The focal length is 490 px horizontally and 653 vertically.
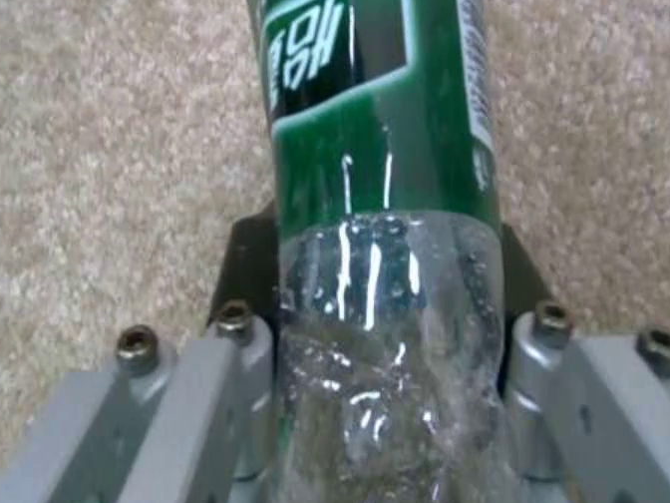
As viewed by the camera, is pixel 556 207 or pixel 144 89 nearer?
pixel 556 207

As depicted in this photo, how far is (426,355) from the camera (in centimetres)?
8.5

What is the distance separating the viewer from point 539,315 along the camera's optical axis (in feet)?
0.282

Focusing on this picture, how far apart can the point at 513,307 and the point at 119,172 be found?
121 millimetres

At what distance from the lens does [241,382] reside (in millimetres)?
81

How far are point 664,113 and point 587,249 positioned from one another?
3.9 cm

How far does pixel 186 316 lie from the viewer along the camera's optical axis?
135 mm

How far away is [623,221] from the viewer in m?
0.128

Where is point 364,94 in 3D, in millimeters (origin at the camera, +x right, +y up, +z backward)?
(5, 21, -85)

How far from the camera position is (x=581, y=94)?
0.458 ft

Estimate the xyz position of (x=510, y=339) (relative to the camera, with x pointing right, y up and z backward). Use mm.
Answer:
(32, -12, -89)

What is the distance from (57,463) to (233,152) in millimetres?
98

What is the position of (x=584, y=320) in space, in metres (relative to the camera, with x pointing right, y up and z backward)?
(0.063, -0.013, -0.124)

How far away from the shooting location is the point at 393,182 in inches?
3.33

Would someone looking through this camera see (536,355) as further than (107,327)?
No

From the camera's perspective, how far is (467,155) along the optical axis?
0.089 meters

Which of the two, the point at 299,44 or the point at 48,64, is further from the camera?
the point at 48,64

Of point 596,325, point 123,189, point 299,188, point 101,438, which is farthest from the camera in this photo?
point 123,189

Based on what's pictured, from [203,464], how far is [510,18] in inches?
5.30

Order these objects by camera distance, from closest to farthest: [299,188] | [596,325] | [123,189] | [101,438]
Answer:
[101,438]
[299,188]
[596,325]
[123,189]

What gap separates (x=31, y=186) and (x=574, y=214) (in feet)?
0.539

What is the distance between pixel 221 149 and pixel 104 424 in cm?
9.0

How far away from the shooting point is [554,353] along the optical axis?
8.4cm
